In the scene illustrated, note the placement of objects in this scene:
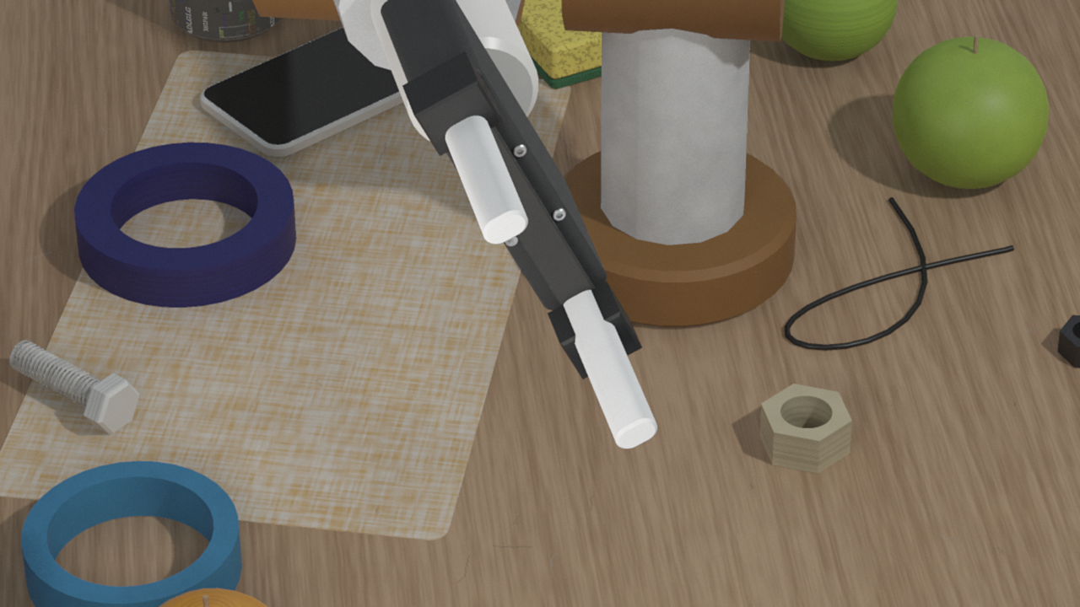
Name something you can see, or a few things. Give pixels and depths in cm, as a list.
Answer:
- bolt (79,386): 164.8 cm
- nut (805,428): 161.6 cm

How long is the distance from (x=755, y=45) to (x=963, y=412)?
338mm

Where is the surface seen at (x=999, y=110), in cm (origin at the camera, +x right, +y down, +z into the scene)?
(23.6, -9.9, 175.6)

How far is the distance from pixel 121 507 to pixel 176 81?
36.9 centimetres

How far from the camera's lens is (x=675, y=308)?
1700mm

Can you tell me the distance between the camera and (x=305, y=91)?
1.868 m

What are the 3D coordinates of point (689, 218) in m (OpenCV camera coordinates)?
(0.075, -0.042, 1.701)

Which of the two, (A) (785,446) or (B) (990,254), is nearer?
(A) (785,446)

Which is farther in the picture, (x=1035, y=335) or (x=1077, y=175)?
(x=1077, y=175)

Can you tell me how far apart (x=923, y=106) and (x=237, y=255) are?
362 mm

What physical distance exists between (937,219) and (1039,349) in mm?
118

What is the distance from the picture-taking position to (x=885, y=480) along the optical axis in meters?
1.617

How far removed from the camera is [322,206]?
1796 mm

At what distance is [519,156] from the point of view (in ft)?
3.972

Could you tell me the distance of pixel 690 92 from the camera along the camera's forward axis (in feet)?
5.429

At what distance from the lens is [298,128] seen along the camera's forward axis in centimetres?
184.0

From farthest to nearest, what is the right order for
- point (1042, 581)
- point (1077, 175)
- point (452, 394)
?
1. point (1077, 175)
2. point (452, 394)
3. point (1042, 581)

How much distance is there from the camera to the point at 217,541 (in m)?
1.548
